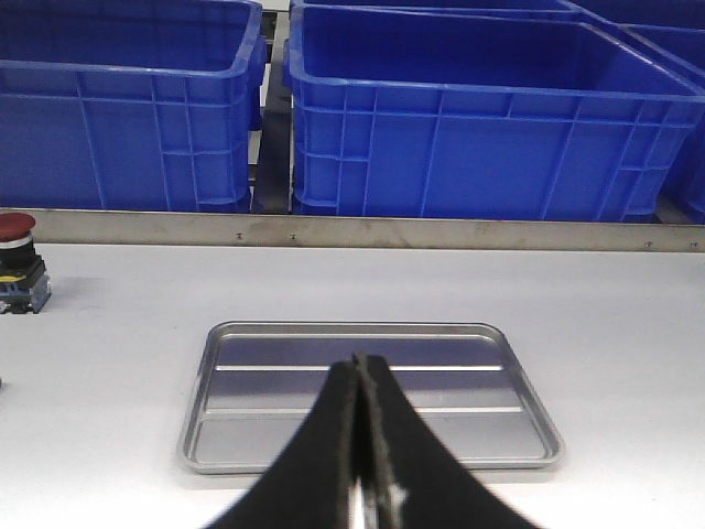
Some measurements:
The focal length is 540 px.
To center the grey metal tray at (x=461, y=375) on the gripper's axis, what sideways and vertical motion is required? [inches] 3.1 inches to the right, then 6.2 inches down
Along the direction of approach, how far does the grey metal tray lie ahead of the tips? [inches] approximately 9.9 inches
